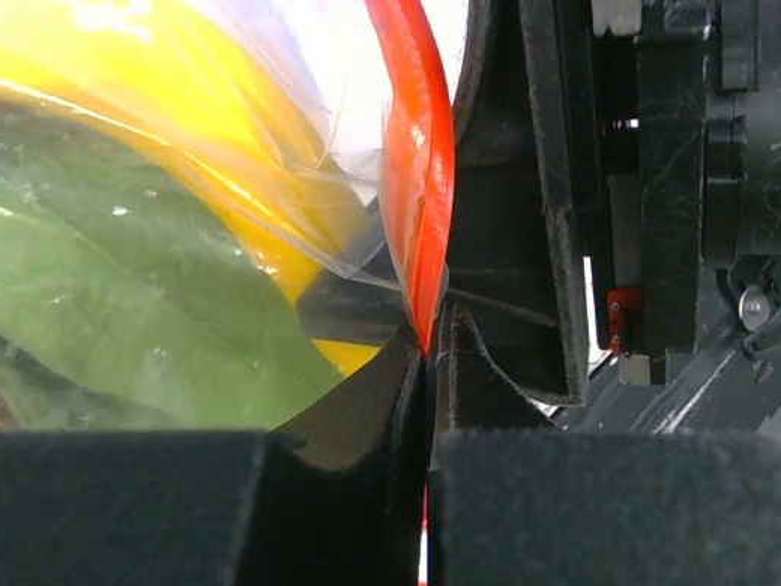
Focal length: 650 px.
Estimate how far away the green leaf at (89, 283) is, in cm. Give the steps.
Actual span ≈ 8.1 cm
Edges: (42, 363), (160, 168)
Apparent span = sqrt((160 - 42)^2 + (363 - 168)^2) = 228 px
Distance = focal length * actual span / apparent span = 650 * 8.1 / 228 = 23.1 cm
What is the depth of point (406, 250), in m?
0.14
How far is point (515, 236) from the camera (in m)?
0.14
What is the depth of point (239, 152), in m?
0.25
